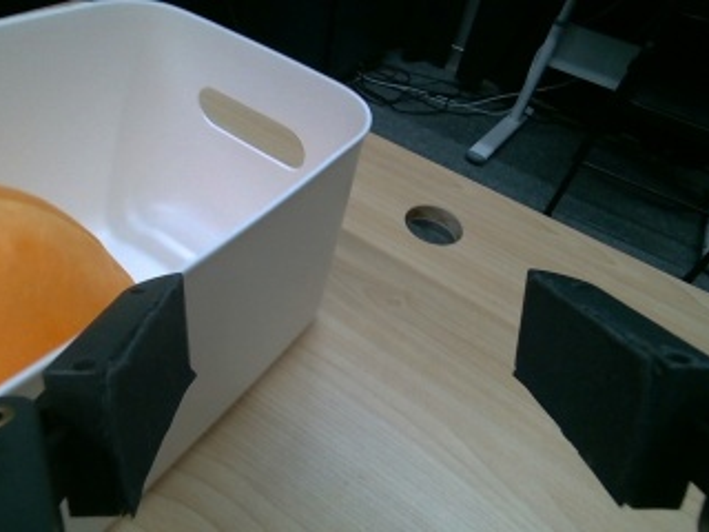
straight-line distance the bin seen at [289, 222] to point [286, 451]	5.5 in
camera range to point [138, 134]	12.0 in
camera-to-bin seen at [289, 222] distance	7.2 in
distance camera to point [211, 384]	8.2 in
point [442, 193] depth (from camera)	17.3 in
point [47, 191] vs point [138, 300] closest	Point [138, 300]
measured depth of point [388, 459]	10.4 in
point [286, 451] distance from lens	10.1 in
